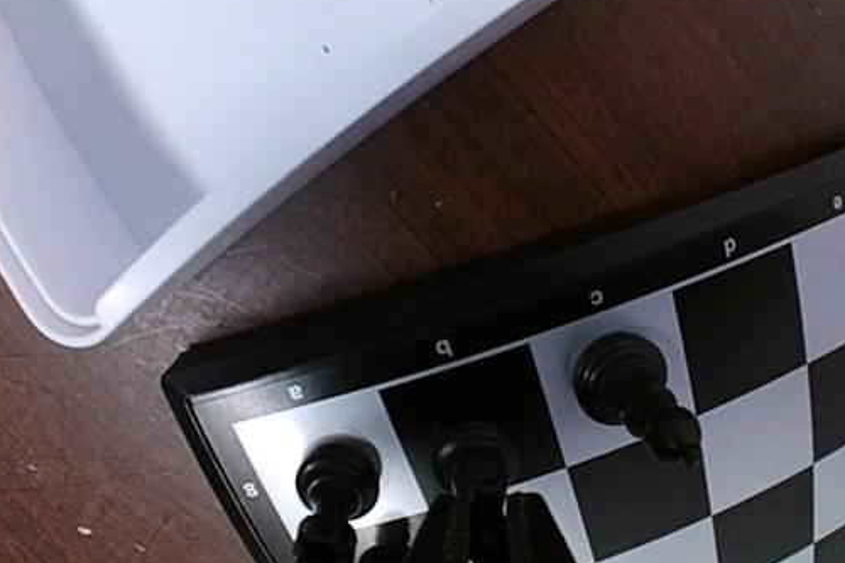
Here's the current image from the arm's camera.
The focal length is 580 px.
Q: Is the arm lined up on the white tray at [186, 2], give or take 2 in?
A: no
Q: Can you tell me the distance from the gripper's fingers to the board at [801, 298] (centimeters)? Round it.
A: 9 cm
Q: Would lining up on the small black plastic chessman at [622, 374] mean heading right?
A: yes
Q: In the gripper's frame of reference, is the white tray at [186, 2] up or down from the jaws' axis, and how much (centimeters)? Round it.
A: 9 cm up
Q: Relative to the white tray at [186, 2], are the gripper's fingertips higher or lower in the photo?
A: lower
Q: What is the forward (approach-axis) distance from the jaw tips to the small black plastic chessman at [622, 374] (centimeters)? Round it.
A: 2 cm
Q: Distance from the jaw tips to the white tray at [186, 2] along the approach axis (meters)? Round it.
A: 0.06 m
